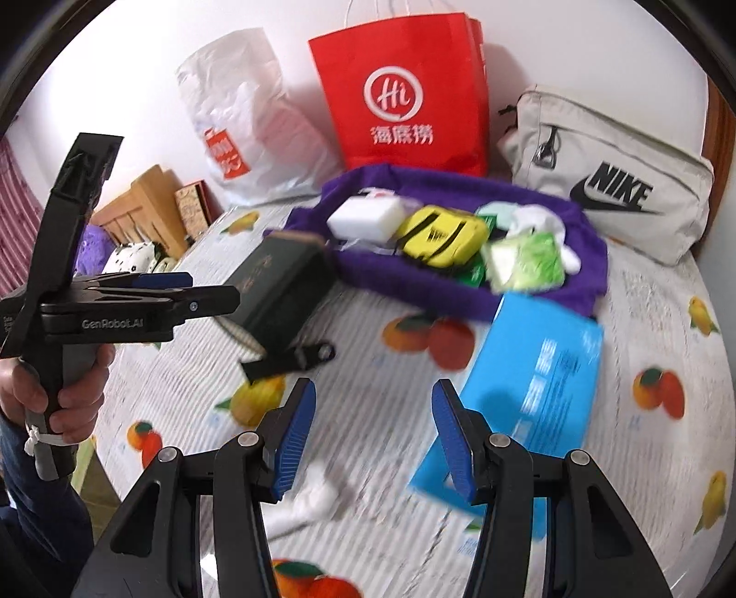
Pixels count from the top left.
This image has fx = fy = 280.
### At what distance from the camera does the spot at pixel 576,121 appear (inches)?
approx. 8.8 inches

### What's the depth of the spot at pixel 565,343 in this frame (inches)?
approx. 6.0 inches

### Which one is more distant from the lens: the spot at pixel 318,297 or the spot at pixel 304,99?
the spot at pixel 304,99

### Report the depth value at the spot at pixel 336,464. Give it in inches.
approx. 7.6 inches

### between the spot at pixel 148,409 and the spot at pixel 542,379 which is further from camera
the spot at pixel 148,409

